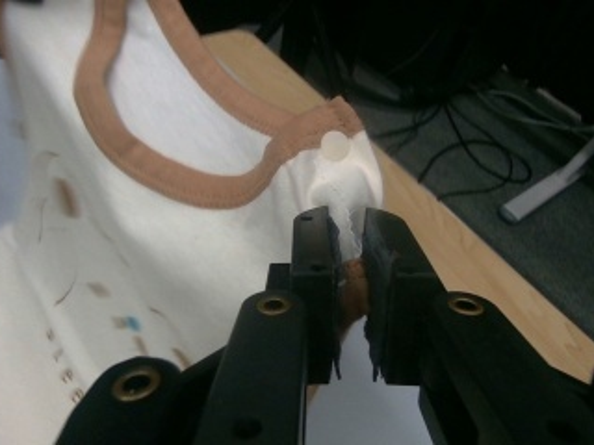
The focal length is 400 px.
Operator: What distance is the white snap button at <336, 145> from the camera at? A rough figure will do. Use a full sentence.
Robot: The white snap button at <336, 145> has a depth from the camera of 10 centimetres.
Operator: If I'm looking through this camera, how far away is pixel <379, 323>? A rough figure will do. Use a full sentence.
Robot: The camera depth at pixel <379, 323> is 8 centimetres.
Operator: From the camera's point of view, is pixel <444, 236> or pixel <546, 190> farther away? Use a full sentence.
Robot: When pixel <546, 190> and pixel <444, 236> are compared by camera distance, the farther is pixel <546, 190>.
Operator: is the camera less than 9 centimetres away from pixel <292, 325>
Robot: Yes
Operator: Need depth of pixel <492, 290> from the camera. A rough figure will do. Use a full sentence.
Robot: Relative to the camera, pixel <492, 290> sits at a depth of 38 centimetres.
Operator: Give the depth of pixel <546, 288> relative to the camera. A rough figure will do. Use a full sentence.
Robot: Seen from the camera, pixel <546, 288> lies at a depth of 120 centimetres.
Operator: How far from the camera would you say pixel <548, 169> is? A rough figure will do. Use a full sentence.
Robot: Along the camera's viewing axis, pixel <548, 169> is 155 centimetres out.
